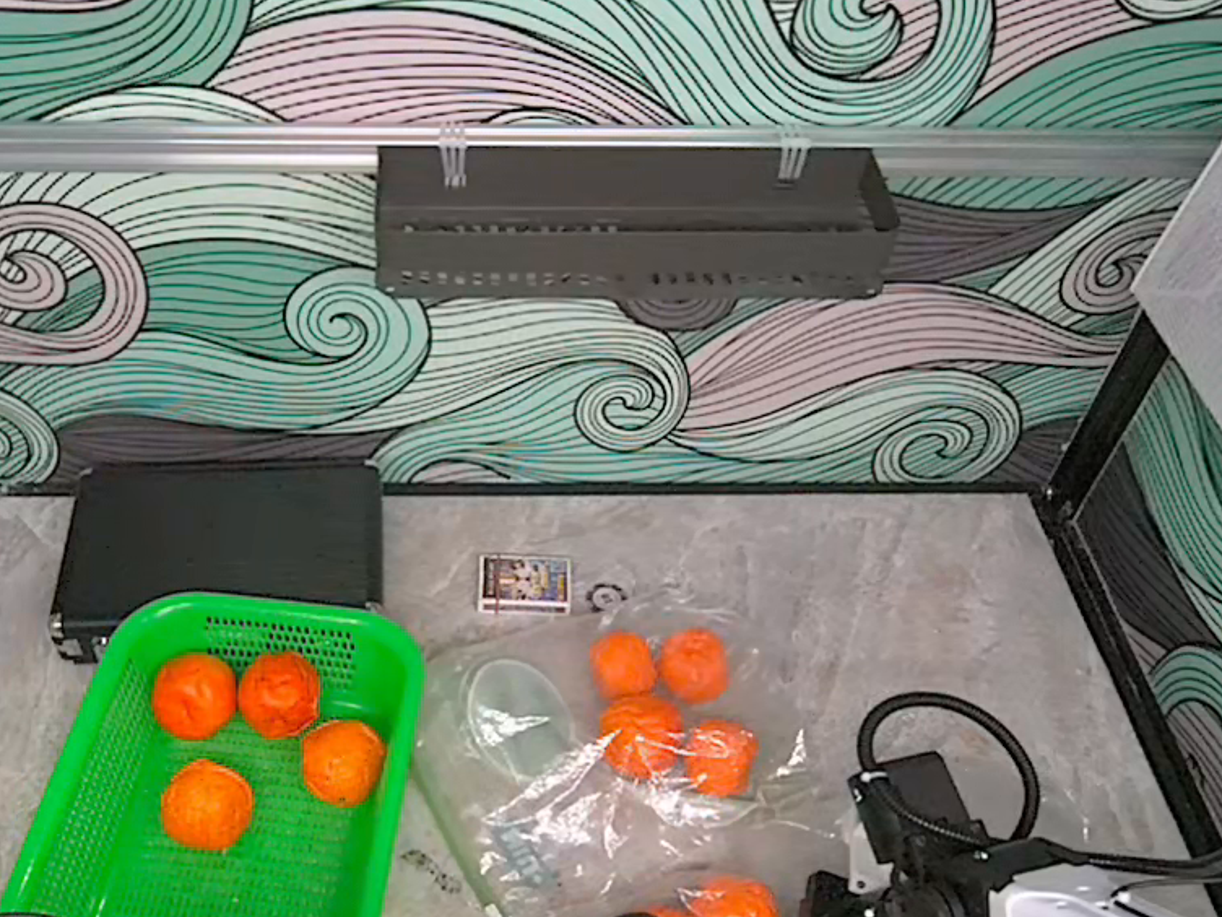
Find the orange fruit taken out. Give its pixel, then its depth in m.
(194, 695), 0.987 m
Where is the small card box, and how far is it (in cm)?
(509, 584), 113.5 cm
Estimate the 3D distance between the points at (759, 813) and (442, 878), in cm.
27.0
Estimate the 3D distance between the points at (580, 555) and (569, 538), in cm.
3.0
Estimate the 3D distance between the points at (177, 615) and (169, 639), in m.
0.022
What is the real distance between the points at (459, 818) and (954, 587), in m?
0.547
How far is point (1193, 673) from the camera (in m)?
1.077
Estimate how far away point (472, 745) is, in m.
1.023
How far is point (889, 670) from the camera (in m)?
1.092
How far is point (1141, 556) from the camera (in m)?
1.156
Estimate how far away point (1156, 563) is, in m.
1.136
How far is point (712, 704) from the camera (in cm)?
105.4
